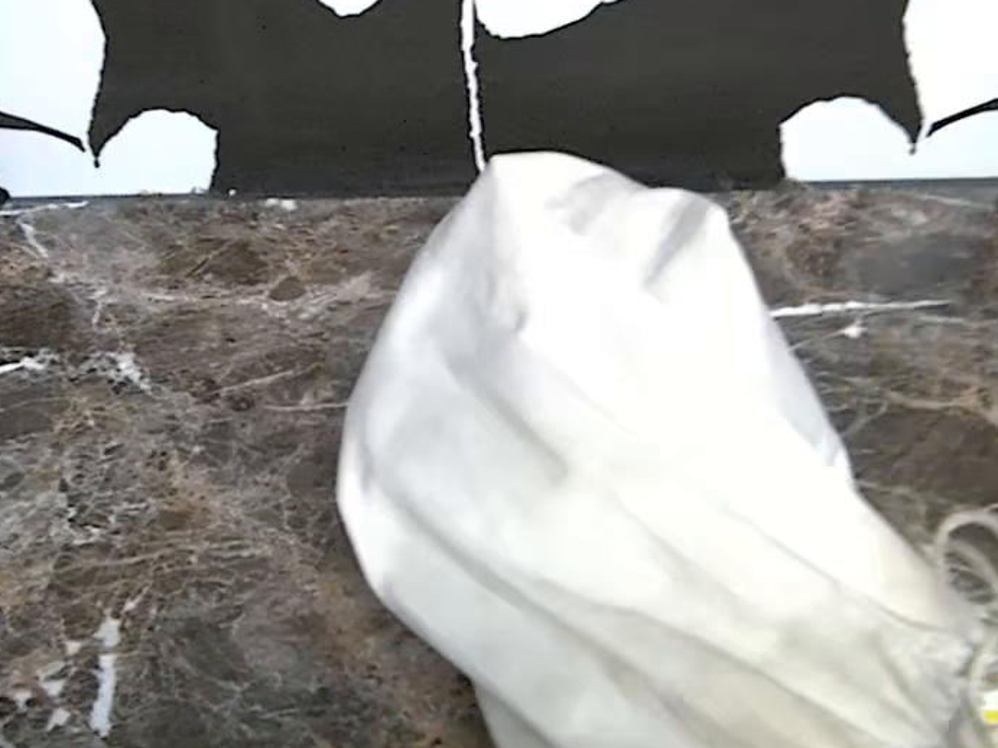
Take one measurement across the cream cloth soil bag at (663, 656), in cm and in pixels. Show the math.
Actual size ~ 11.8 cm
Edges: (493, 737), (906, 543)
Size in the image = sqrt((906 - 493)**2 + (737 - 543)**2) = 456 px
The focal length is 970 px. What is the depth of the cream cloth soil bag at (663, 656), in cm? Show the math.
Depth = focal length * actual size / size in the image = 970 * 11.8 / 456 = 25.1 cm
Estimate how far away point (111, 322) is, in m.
0.44
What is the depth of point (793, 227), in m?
0.46
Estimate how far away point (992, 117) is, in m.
0.50
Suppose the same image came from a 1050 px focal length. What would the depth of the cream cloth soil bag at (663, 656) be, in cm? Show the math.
Depth = focal length * actual size / size in the image = 1050 * 11.8 / 456 = 27.2 cm
